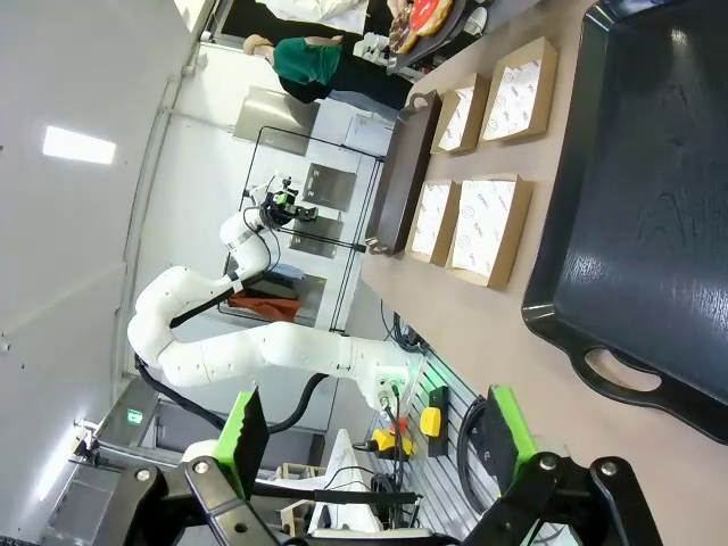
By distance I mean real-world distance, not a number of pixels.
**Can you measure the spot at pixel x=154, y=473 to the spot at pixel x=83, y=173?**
That's roughly 3197 millimetres.

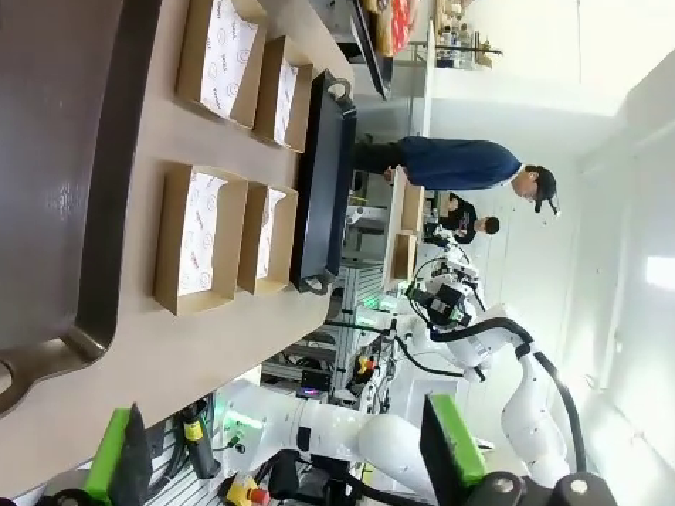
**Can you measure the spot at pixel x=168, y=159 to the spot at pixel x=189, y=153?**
That's roughly 41 millimetres.

